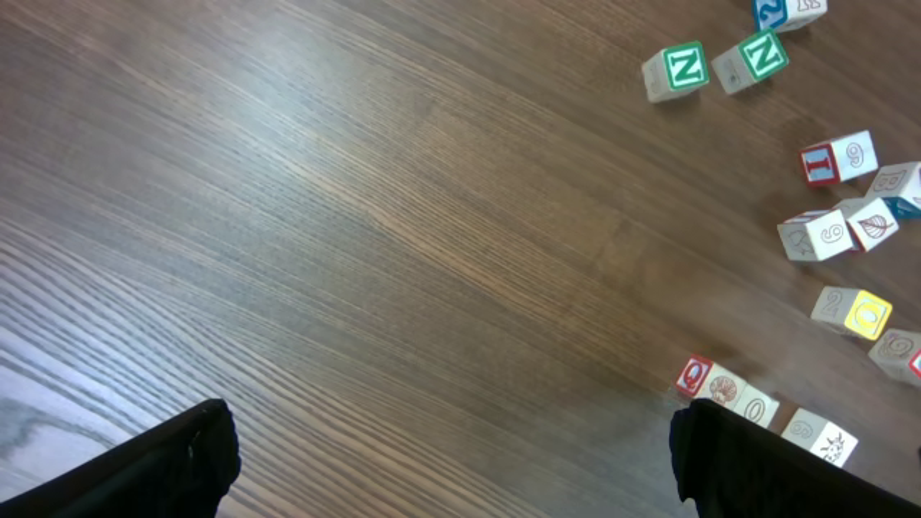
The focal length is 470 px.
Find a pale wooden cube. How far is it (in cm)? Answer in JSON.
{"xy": [810, 432], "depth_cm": 33.4}
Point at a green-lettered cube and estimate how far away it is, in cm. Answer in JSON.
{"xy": [677, 74], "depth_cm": 32.1}
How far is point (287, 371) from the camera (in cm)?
33.4
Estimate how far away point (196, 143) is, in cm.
32.4
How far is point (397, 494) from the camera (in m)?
0.34
